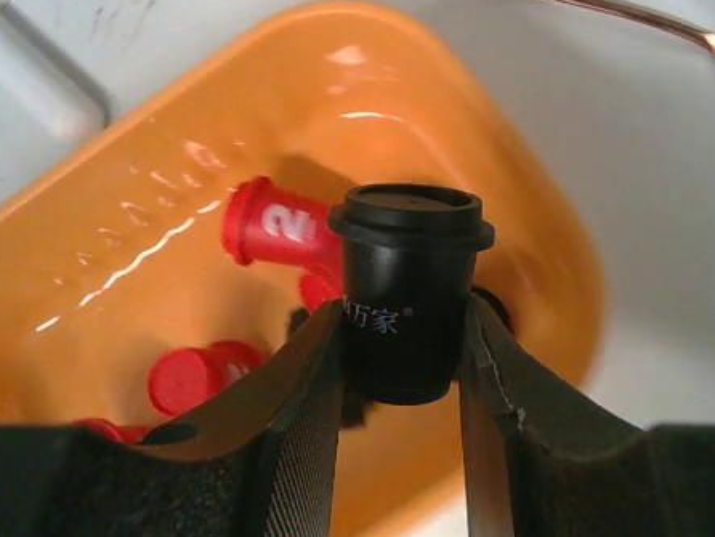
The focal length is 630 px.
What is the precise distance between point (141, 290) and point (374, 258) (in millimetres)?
182

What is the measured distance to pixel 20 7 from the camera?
329mm

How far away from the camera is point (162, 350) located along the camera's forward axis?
27.3 cm

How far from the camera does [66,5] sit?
322mm

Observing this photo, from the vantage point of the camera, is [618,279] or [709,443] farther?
[618,279]

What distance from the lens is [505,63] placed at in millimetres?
259

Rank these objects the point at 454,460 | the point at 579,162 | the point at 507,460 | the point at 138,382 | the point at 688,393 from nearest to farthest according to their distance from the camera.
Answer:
1. the point at 507,460
2. the point at 454,460
3. the point at 688,393
4. the point at 579,162
5. the point at 138,382

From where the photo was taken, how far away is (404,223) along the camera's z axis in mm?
124

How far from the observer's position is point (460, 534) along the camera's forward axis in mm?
235

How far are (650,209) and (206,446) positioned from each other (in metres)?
0.215

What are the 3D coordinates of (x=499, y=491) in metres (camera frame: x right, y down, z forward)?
(0.017, 0.027, 0.075)

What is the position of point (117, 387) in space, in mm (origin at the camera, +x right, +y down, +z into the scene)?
(-101, 50, 276)

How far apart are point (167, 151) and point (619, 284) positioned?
0.585ft

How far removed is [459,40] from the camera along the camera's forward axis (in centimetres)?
26.6

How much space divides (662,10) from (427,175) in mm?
119

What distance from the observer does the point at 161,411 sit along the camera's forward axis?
8.89 inches

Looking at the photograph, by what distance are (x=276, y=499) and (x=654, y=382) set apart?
0.195 m

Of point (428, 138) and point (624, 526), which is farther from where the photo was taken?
point (428, 138)

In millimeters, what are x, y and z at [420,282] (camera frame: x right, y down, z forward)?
(13, 3, 125)

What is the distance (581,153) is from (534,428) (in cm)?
19.6

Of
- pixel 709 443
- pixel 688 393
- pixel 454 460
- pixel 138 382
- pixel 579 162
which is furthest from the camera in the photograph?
pixel 138 382

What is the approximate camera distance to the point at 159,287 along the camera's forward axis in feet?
0.912

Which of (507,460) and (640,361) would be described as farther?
(640,361)
